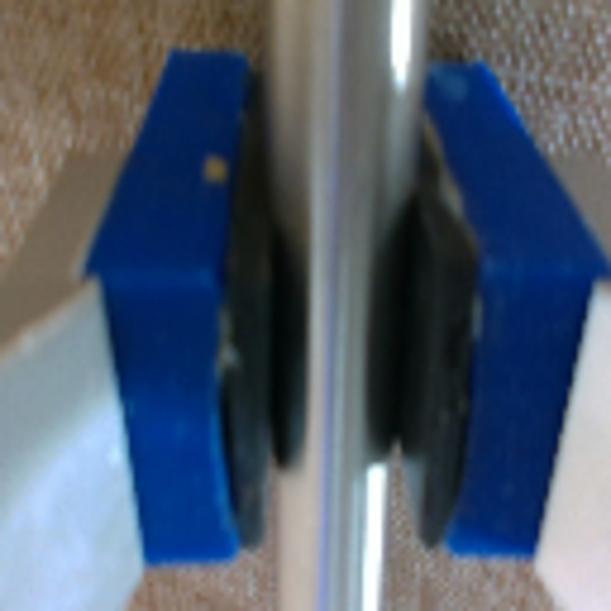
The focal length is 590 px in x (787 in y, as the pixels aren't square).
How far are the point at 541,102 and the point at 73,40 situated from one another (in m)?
0.070

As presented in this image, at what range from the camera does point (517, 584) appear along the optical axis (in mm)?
116

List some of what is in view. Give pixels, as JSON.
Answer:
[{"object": "drawer handle", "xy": [341, 121]}]

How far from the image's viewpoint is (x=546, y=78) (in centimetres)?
8.5

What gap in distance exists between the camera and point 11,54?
0.091 metres

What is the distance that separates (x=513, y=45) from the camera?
0.084m

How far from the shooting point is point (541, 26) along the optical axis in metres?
0.083

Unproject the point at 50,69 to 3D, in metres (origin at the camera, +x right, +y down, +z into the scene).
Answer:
(-0.039, -0.027, 0.091)

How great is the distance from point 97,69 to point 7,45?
0.014 meters

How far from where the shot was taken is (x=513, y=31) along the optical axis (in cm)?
8.4

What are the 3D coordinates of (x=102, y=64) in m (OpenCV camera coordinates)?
(-0.031, -0.027, 0.090)

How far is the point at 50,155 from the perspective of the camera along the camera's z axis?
0.095m

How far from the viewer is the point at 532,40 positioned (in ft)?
0.275
